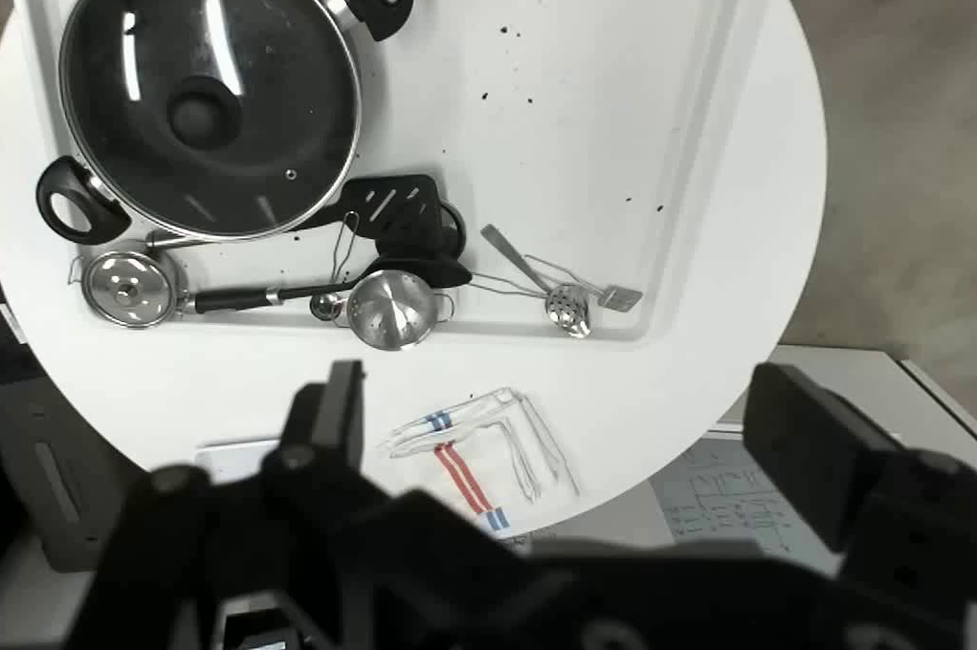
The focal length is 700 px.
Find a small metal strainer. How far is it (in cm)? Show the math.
Location: (392, 310)
Opposite edges: (345, 310), (437, 310)
Size in the image = 437 - 345 = 92 px
True size: about 9.7 cm
Depth = focal length * true size / size in the image = 700 * 9.7 / 92 = 73.8 cm
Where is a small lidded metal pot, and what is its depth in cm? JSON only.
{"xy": [128, 290], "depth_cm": 74.8}
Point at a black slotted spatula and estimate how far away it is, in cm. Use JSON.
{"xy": [389, 205], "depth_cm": 69.9}
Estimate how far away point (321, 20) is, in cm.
58.3
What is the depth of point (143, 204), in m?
0.625
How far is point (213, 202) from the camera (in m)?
0.658
